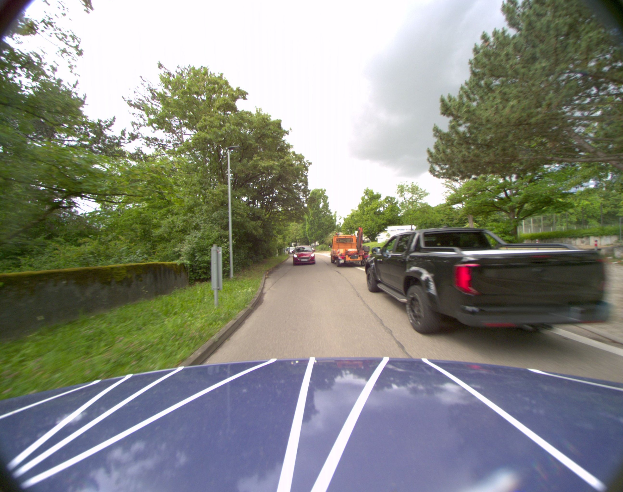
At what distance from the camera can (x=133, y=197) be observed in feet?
17.1

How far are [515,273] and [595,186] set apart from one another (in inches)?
1119

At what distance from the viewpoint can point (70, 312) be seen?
4.10m

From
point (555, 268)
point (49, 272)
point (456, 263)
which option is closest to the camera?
point (555, 268)

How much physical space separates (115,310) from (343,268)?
11182 millimetres

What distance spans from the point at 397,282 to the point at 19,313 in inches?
256

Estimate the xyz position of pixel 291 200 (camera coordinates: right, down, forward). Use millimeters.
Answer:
(-1728, -3805, 17544)

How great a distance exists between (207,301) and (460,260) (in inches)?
221

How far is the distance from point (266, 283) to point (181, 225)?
22.1 feet

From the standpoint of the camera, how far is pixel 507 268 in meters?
2.11

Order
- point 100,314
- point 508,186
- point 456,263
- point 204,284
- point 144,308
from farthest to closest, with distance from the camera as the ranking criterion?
point 508,186 > point 204,284 > point 144,308 > point 100,314 > point 456,263

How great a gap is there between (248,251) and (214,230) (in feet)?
18.9

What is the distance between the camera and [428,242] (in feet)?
11.8

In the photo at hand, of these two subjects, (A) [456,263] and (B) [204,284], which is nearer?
(A) [456,263]

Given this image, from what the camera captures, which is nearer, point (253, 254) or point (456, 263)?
point (456, 263)

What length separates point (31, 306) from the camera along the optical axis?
11.7ft

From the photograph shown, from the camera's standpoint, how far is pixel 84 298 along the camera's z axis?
14.3ft

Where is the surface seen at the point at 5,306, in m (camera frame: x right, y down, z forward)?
(-4.57, 0.86, 3.25)

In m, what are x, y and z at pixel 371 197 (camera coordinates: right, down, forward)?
(11.51, -9.90, 42.80)

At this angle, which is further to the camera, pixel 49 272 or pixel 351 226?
pixel 351 226

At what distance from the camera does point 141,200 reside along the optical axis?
4584 millimetres

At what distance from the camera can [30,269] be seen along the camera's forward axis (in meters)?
11.8

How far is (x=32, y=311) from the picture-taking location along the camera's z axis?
3.56 meters
